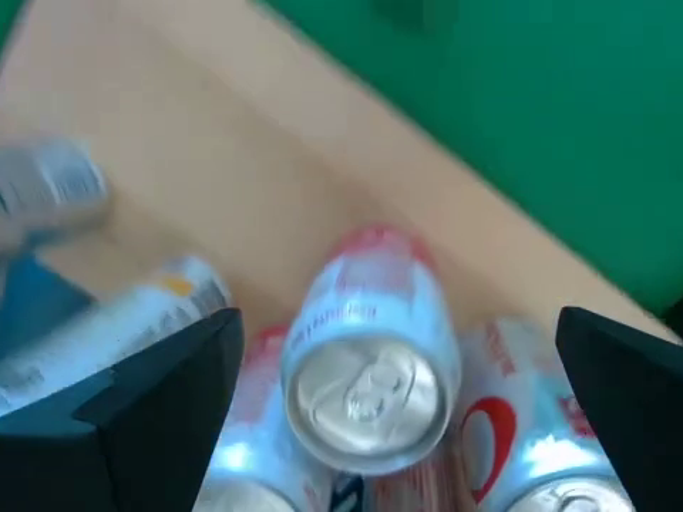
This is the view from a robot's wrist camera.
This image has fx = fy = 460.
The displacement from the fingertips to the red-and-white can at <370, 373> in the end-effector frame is 1 cm left, 3 cm down and 3 cm forward.
